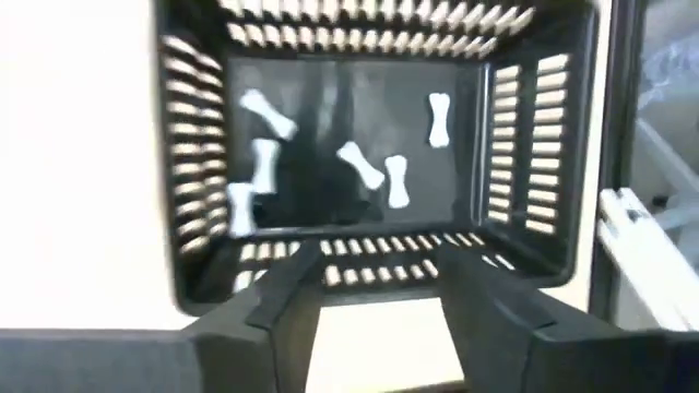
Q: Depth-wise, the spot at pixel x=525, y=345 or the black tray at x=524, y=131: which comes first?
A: The spot at pixel x=525, y=345
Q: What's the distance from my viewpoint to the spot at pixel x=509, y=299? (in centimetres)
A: 6.9 cm
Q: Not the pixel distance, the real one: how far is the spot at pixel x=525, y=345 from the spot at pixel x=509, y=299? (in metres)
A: 0.009 m
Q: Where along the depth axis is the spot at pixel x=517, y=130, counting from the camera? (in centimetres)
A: 15.8 cm
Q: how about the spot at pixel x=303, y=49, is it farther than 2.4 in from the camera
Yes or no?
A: Yes
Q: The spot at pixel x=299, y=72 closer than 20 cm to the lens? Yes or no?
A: Yes
